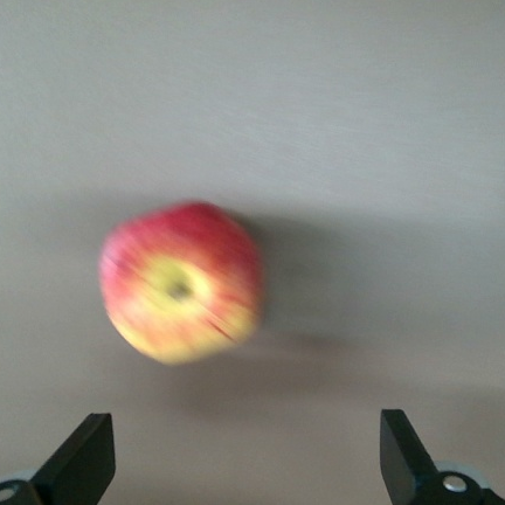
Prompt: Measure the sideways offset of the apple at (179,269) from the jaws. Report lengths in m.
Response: Left: 0.029 meters

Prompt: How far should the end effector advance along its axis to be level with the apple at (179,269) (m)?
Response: 0.020 meters

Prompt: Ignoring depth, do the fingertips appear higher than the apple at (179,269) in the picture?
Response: No

